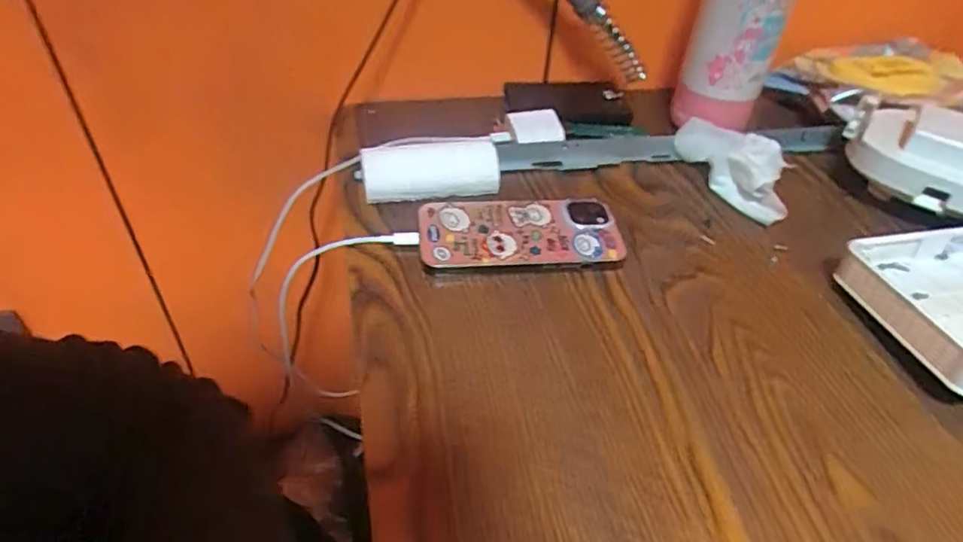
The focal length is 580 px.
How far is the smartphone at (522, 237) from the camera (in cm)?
41.3
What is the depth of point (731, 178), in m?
0.448
